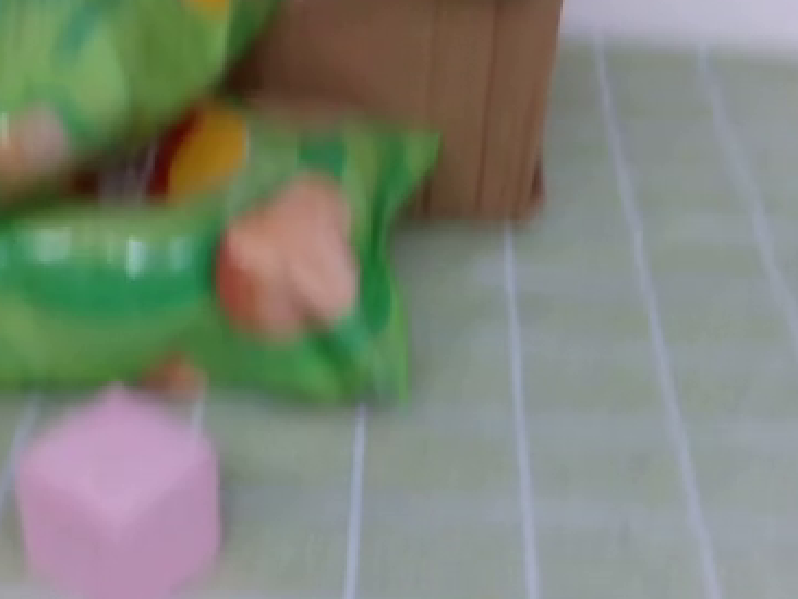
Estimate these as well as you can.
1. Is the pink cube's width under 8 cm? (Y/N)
Y.
